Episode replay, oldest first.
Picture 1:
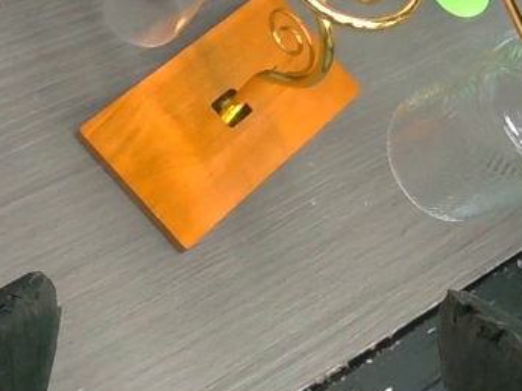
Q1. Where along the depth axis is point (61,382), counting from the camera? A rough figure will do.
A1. approximately 18 in

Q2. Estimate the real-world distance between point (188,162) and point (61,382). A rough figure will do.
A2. approximately 7 in

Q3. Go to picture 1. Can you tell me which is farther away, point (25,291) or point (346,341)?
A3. point (346,341)

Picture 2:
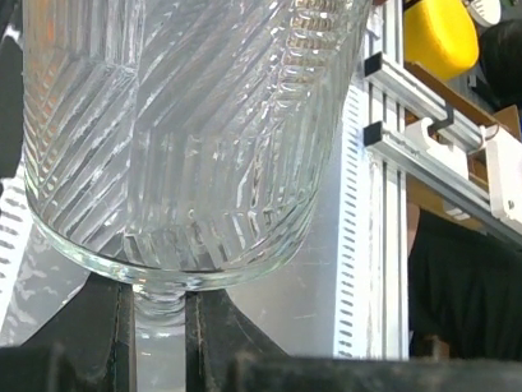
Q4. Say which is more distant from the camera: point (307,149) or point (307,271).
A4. point (307,271)

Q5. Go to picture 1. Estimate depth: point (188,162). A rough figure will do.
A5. approximately 20 in

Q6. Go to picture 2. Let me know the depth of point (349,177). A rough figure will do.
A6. approximately 27 in

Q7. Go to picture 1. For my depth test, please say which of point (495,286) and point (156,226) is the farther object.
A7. point (495,286)

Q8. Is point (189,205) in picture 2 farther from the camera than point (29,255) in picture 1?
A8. no

